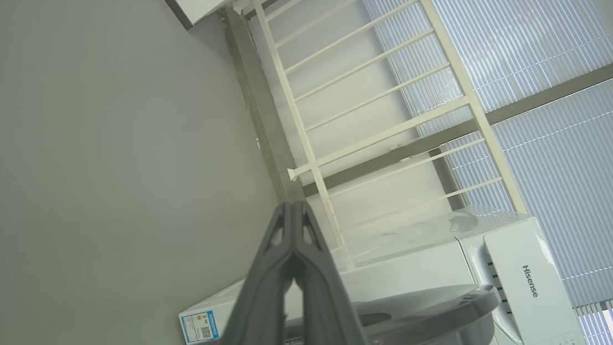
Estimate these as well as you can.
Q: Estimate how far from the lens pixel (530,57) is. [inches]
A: 39.7 in
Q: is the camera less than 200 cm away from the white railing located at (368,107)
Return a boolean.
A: true
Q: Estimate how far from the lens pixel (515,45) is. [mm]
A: 1020 mm
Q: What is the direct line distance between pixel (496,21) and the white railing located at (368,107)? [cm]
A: 60.0 cm
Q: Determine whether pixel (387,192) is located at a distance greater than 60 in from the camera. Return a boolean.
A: false
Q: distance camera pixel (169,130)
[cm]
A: 85.1 cm
